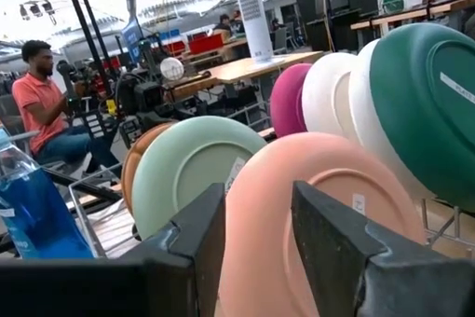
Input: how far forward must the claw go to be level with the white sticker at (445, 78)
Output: Looking down the gripper's axis, the fingertips are behind the white sticker at (445, 78) by 226 mm.
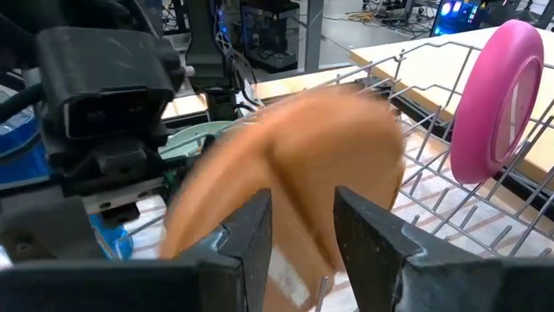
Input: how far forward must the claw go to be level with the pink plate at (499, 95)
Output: Looking down the gripper's axis, the fingertips are behind the pink plate at (499, 95) by 175 mm.
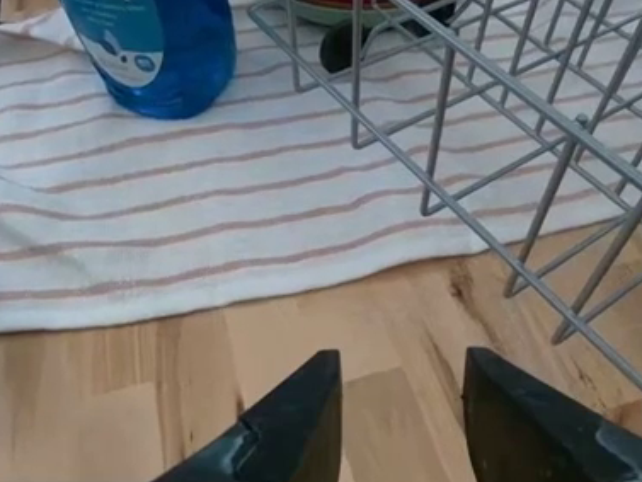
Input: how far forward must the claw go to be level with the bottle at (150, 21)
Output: Looking down the gripper's axis, the fingertips are behind the bottle at (150, 21) by 288 mm.
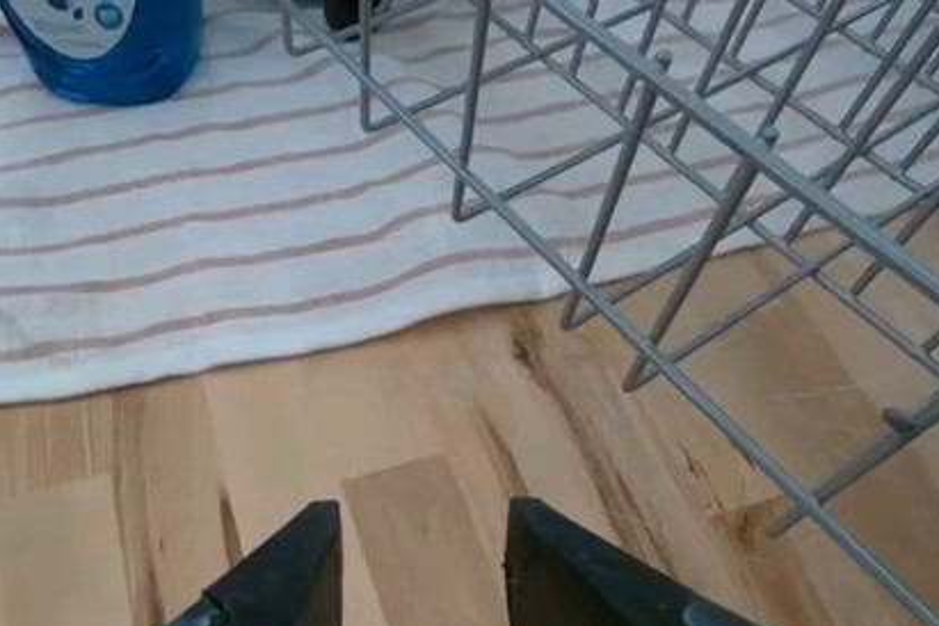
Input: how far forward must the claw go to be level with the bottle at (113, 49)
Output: Looking down the gripper's axis, the fingertips are behind the bottle at (113, 49) by 311 mm.
